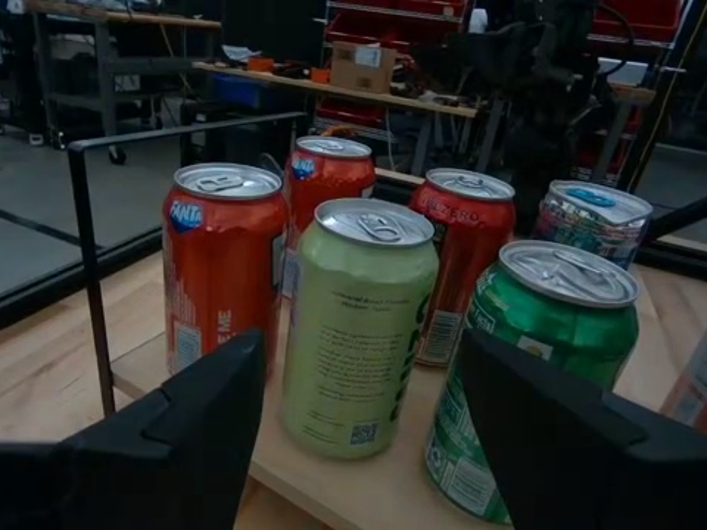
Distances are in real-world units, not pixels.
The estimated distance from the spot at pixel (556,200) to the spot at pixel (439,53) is 39.6 cm.
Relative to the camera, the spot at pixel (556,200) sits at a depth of 26.3 cm.
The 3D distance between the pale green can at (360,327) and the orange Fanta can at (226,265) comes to 7.4 cm.
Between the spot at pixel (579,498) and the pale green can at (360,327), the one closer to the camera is the spot at pixel (579,498).
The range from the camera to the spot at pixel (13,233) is 211.6 cm.
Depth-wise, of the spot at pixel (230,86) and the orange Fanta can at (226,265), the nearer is the orange Fanta can at (226,265).
